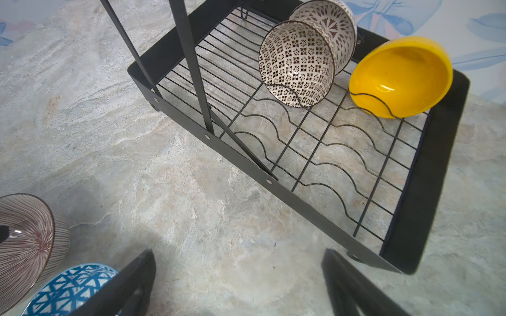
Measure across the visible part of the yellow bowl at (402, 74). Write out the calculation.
True size ≈ 10.9 cm
Opposite edges: (389, 40), (411, 116)
Size in pixels = √((411 − 389)² + (116 − 40)²) = 79 px
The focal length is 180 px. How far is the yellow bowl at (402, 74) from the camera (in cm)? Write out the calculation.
Depth = focal length × true size / size in pixels = 180 × 10.9 / 79 = 24.8 cm
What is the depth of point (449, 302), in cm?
21.7
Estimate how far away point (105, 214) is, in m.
0.254
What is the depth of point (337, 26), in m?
0.233
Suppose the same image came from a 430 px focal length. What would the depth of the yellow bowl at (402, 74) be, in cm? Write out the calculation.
Depth = focal length × true size / size in pixels = 430 × 10.9 / 79 = 59.3 cm
